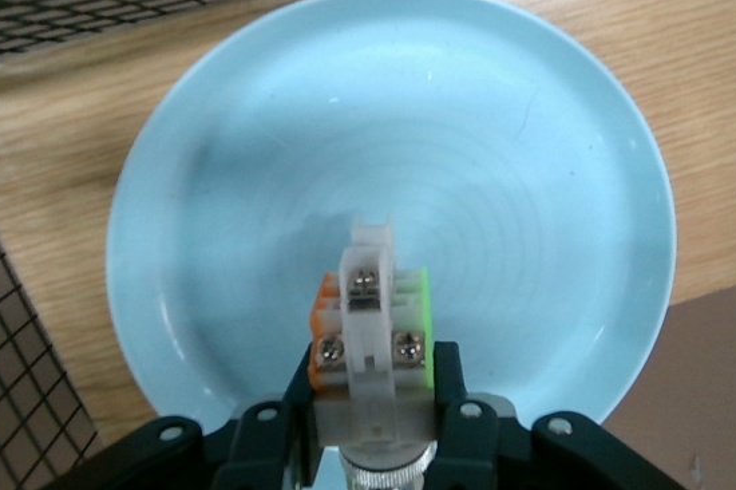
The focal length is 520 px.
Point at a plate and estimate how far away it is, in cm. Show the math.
Location: (436, 110)
Opposite edges: (111, 211), (672, 201)
Size in pixels = √((672 − 111)² + (211 − 201)²) = 561 px
Real size ≈ 18.3 cm
Distance = focal length × real size / size in pixels = 520 × 18.3 / 561 = 17.0 cm
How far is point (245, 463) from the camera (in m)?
0.093
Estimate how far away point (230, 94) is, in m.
0.162
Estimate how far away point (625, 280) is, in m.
0.195
